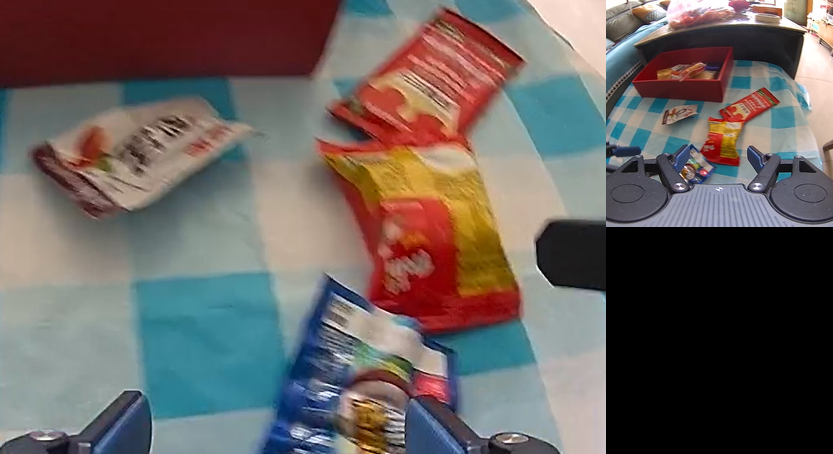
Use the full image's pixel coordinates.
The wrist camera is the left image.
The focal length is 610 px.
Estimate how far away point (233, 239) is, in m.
0.248
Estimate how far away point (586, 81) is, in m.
0.335
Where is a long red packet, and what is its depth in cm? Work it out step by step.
Location: (427, 79)
Edges: (389, 58), (476, 120)
Span in the image = √((476 − 389)² + (120 − 58)²) = 107 px
Actual span ≈ 5.7 cm
Distance from the camera = focal length × actual span ÷ span in the image = 610 × 5.7 ÷ 107 = 32.5 cm
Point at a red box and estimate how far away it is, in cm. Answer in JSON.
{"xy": [45, 23], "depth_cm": 23.9}
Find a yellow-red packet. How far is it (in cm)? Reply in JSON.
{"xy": [427, 228], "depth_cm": 23.8}
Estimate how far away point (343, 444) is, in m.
0.198
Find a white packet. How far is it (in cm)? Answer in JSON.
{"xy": [142, 157], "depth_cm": 24.4}
